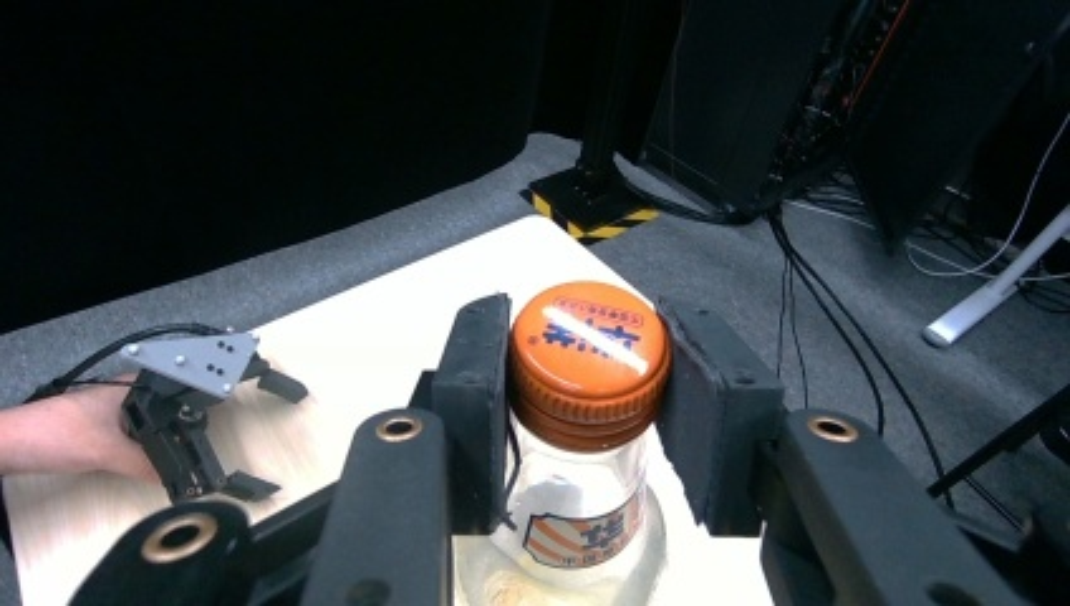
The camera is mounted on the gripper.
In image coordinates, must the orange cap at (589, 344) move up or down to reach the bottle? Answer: down
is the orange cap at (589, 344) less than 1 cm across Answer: no
